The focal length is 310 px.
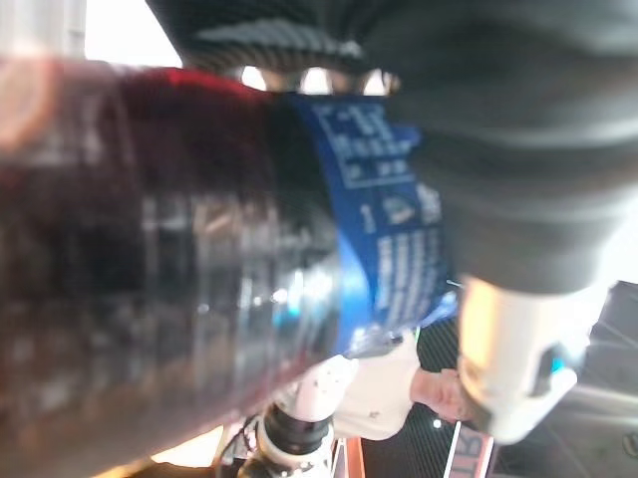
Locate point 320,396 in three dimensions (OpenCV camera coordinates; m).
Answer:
(-0.004, 0.115, 0.255)

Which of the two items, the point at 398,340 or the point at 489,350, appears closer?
the point at 489,350

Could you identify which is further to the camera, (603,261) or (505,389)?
(505,389)

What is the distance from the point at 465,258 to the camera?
0.063 meters

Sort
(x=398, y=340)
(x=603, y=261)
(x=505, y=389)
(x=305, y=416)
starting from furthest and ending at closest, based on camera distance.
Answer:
(x=305, y=416), (x=398, y=340), (x=505, y=389), (x=603, y=261)

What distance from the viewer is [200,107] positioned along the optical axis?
0.063m

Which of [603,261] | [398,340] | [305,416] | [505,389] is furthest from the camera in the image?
[305,416]

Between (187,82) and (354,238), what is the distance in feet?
0.156

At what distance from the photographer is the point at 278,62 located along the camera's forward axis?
7.6 centimetres

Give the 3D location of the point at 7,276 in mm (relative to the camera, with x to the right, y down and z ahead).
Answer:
(-45, 3, 44)

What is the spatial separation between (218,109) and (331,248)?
37mm

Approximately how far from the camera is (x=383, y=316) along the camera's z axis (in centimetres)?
7.8

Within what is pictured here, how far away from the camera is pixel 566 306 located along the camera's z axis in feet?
0.198

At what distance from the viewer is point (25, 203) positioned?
46mm

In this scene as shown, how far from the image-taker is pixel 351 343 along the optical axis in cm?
7.8

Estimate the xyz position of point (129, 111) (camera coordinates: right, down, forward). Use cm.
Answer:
(-3.6, -2.6, 5.7)

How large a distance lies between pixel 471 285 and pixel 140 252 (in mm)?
63

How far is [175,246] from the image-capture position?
0.174 feet

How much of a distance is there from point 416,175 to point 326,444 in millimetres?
296

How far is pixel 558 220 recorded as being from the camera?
50mm
